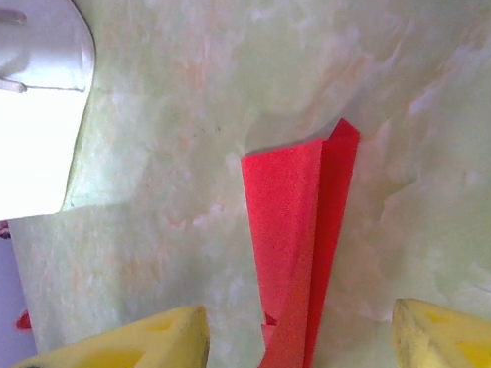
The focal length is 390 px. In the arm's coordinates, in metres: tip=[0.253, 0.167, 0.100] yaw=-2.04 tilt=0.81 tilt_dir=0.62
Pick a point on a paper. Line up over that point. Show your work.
Paper: pixel (299, 228)
Going straight down, the gripper lands at: (448, 240)
Offset right in the picture ≈ -0.077 m
Offset up in the picture ≈ -0.005 m (as if seen from straight overhead; perspective puts the point's pixel above the landing spot)
Picture right, in the arm's axes = (cos(yaw), sin(yaw)) = (cos(-2.04), sin(-2.04)) = (-0.452, -0.892)
Picture up, in the arm's axes = (-sin(yaw), cos(yaw)) = (0.892, -0.452)
Move = offset right * picture right + offset up * picture up = -0.077 * (-0.452, -0.892) + (-0.005) * (0.892, -0.452) = (0.030, 0.071) m
Goal = tip + move = (0.253, 0.167) + (0.030, 0.071) = (0.283, 0.238) m
Length of the move = sqrt(0.030^2 + 0.071^2) = 0.077 m
Lined up to begin with (within 0.02 m)? 0.077 >= 0.02, so no
